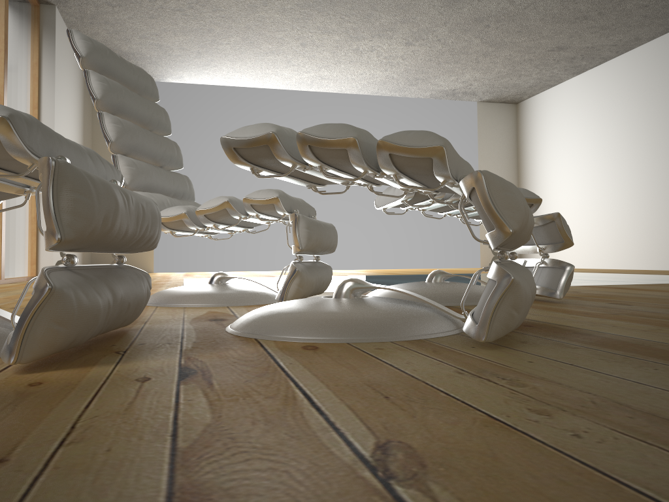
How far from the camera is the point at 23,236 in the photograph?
15.5 feet

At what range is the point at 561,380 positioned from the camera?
2.37 ft

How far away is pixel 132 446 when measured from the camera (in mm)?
480

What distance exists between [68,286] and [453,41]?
19.5 feet

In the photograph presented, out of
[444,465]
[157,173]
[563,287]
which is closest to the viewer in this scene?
[444,465]

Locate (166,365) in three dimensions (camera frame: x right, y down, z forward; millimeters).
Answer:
(-248, 194, 854)

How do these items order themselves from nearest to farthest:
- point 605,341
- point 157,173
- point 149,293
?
point 605,341, point 149,293, point 157,173

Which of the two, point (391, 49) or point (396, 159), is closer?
point (396, 159)

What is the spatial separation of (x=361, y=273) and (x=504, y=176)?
3.68 metres

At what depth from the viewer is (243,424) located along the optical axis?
1.78 ft

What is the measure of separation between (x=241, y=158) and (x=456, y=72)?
6527 mm

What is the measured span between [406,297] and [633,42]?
226 inches

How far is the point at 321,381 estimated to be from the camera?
28.7 inches

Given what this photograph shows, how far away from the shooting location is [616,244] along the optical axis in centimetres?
669

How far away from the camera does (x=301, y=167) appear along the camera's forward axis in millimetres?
1228

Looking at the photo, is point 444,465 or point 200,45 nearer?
point 444,465

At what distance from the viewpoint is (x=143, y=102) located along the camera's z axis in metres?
2.27

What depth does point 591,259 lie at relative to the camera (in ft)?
23.3

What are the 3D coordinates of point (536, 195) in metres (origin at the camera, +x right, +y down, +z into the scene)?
(0.66, -0.12, 1.91)

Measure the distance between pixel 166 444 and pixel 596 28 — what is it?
645 centimetres

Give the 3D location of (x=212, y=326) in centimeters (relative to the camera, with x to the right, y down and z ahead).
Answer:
(-28, 22, 135)

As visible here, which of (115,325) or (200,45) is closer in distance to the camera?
(115,325)

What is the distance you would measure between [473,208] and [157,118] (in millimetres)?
1316
